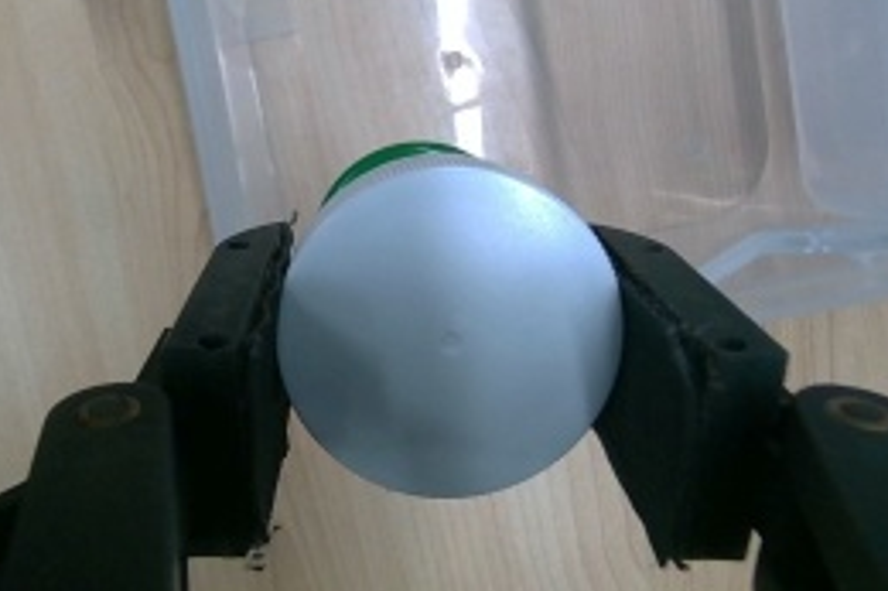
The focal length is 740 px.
Please check if the white round cap at pixel column 449, row 333's width goes beyond 1 in.
=> Yes
the depth at the white round cap at pixel column 449, row 333? Reply in plain English.
=> Roughly 3.4 in.
